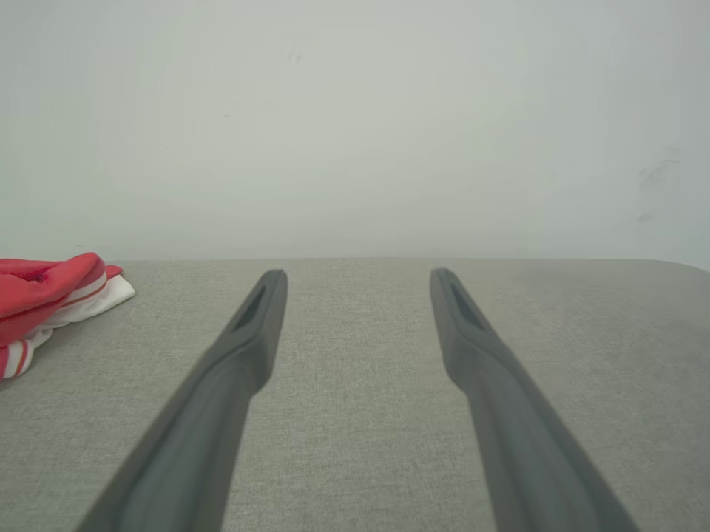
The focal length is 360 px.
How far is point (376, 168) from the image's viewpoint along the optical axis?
2.077 feet

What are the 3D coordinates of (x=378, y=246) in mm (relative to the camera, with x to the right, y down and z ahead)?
(45, -38, 701)

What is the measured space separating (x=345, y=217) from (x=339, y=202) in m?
0.03

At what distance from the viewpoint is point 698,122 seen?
0.67 meters

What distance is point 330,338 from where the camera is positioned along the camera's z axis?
0.33 metres

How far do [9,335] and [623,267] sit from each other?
73.0 cm

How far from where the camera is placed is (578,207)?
71.9 centimetres

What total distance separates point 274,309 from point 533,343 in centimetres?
31.9

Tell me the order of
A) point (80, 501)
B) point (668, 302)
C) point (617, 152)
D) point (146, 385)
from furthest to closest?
point (617, 152)
point (668, 302)
point (146, 385)
point (80, 501)

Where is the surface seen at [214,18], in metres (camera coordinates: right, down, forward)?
(-0.201, -0.355, 0.508)

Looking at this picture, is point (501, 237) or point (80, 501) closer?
point (80, 501)

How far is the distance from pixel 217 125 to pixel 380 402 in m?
0.50

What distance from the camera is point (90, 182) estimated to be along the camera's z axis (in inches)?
23.19

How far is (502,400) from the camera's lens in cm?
6.5

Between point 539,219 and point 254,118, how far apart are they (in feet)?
1.88

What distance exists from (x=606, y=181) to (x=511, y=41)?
34.9 cm

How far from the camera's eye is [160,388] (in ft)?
0.89

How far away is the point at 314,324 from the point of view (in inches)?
13.73

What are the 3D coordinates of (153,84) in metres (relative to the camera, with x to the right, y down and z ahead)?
(-0.301, -0.271, 0.537)

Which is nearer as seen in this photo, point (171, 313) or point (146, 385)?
point (146, 385)

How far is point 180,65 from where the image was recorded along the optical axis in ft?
1.74

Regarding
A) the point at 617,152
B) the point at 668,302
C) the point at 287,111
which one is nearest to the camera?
the point at 668,302

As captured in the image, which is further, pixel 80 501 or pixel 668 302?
pixel 668 302
